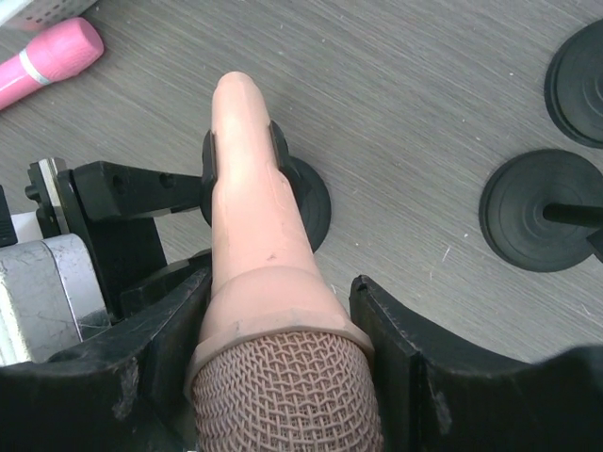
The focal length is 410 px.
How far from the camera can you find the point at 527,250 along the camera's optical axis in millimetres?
374

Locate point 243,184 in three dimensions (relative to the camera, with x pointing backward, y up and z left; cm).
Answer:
(-17.8, 1.8, 2.5)

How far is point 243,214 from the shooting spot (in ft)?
0.527

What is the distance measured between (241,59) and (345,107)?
0.112 metres

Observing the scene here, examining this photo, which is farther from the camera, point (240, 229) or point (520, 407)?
point (240, 229)

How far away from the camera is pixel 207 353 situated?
3.70 inches

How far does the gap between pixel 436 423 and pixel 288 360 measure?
3.3cm

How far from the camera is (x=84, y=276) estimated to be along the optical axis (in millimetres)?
110

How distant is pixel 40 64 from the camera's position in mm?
378

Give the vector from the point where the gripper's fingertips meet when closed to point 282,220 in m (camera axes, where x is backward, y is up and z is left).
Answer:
(-0.009, 0.022, 0.001)

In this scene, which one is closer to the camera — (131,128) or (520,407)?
(520,407)

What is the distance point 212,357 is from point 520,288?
0.378 m

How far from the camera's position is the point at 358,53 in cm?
38.7

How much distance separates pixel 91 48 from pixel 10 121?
135 mm

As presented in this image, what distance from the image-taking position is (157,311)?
3.98 inches

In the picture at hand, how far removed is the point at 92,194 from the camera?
0.152 meters

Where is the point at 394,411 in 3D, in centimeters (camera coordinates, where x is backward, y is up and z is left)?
(-9.0, -4.1, -2.0)

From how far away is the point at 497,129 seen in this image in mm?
381

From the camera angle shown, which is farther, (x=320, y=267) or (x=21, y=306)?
(x=320, y=267)

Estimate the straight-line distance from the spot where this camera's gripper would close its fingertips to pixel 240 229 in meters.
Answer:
0.025

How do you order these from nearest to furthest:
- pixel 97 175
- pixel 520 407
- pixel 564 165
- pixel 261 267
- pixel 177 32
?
pixel 520 407, pixel 261 267, pixel 97 175, pixel 564 165, pixel 177 32

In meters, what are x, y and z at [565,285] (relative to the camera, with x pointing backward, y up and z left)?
(-0.388, -0.057, -0.250)

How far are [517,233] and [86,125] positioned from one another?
0.438m

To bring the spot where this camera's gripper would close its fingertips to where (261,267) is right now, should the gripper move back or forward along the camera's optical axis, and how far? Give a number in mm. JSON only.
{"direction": "back", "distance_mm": 21}

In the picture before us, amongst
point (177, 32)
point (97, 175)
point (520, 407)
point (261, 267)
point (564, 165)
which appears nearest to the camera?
point (520, 407)

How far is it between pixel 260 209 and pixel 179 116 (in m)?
0.287

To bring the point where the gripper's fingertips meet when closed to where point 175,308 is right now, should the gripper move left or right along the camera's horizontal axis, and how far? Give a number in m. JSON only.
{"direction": "left", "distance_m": 0.025}
